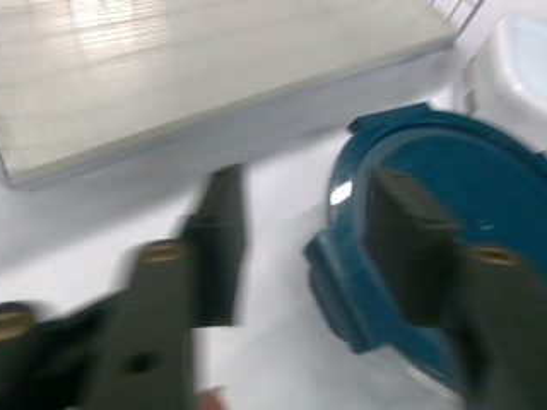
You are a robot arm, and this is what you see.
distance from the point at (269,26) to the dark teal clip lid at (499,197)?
215 mm
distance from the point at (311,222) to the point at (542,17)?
431 mm
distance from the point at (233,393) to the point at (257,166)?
135 mm
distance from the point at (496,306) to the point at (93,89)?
247 mm
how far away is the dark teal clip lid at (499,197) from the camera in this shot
196 mm
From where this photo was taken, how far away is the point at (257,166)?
247 mm
